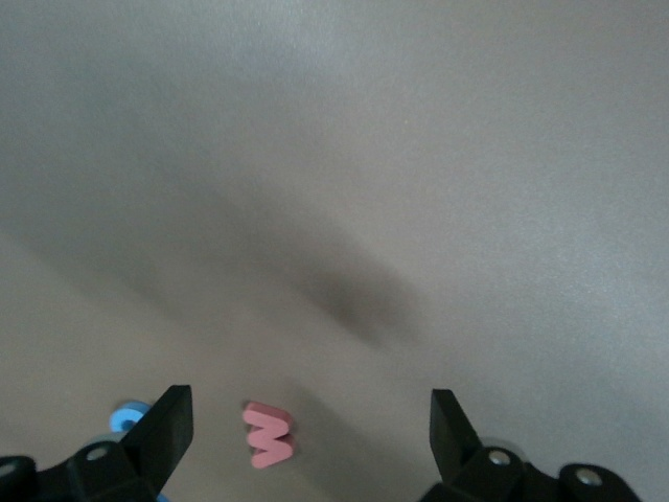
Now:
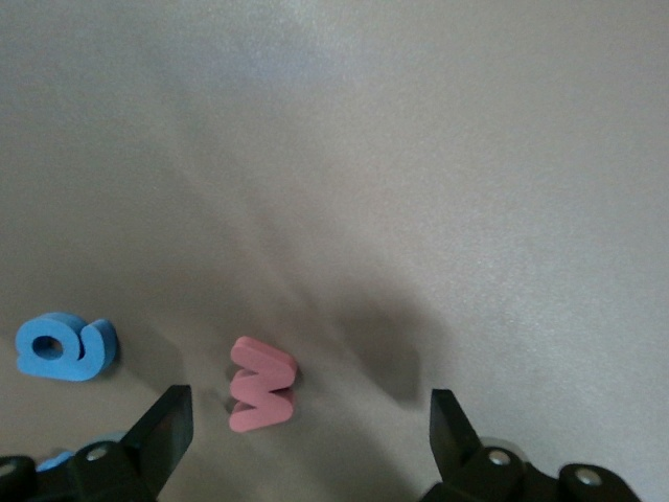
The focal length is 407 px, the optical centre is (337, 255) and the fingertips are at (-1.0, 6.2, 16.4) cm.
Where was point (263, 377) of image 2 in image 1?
[268, 430]
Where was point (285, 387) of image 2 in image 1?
[284, 435]
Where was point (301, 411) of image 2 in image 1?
[300, 448]
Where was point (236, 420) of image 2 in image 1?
[255, 461]
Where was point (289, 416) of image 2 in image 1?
[290, 454]
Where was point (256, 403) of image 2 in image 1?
[266, 447]
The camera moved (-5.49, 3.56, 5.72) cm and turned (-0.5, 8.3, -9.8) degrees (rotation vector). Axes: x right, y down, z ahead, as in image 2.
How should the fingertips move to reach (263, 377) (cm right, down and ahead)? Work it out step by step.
In image 1: (268, 430)
Lens distortion: small
With the camera's turn undone = (268, 430) rotated by (0.5, -8.3, 9.8) degrees = (176, 413)
Disparity in x = 176 − 263 = -87 px
Pixels from centre = 176 − 337 = -161 px
Depth = (focal length × move right − pixels from centre × move ahead) / disparity = (407 × (-5.49) − (-161) × 5.72) / (-87) = (-2234.43 − (-920.92)) / (-87) = -1313.51 / (-87) = 15.1 cm
Right of the camera = (x − centre x) × depth / focal length = (263 − 337) × 15.1 / 407 = -2.7 cm
Down from the camera = (y − centre y) × depth / focal length = (377 − 255) × 15.1 / 407 = 4.5 cm
From the fingertips = (right, down, depth) − fingertips = (-2.7, 4.5, 15.1) − (-1.0, 6.2, 16.4) = (-1.7, -1.7, -1.3) cm
Between the fingers? no
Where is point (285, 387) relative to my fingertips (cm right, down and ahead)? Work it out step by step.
In image 1: (284, 435)
Lens distortion: small
With the camera's turn undone = (284, 435) rotated by (0.5, -8.3, 9.8) degrees = (192, 420)
Disparity in x = 192 − 285 = -93 px
Pixels from centre = 192 − 337 = -145 px
Depth = (focal length × move right − pixels from centre × move ahead) / disparity = (407 × (-5.49) − (-145) × 5.72) / (-93) = (-2234.43 − (-829.4)) / (-93) = -1405.03 / (-93) = 15.1 cm
Right of the camera = (x − centre x) × depth / focal length = (285 − 337) × 15.1 / 407 = -1.9 cm
Down from the camera = (y − centre y) × depth / focal length = (387 − 255) × 15.1 / 407 = 4.9 cm
From the fingertips = (right, down, depth) − fingertips = (-1.9, 4.9, 15.1) − (-1.0, 6.2, 16.4) = (-0.9, -1.3, -1.3) cm
Between the fingers? maybe
